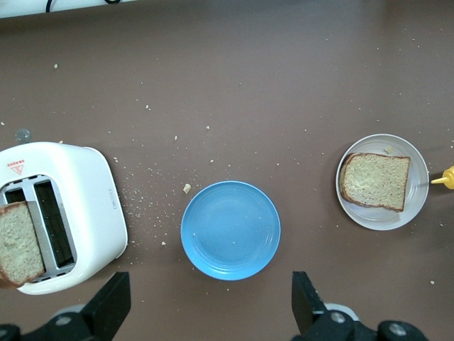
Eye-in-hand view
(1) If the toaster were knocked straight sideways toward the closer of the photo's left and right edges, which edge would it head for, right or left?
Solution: left
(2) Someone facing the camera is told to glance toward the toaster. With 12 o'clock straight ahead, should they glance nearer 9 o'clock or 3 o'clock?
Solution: 3 o'clock
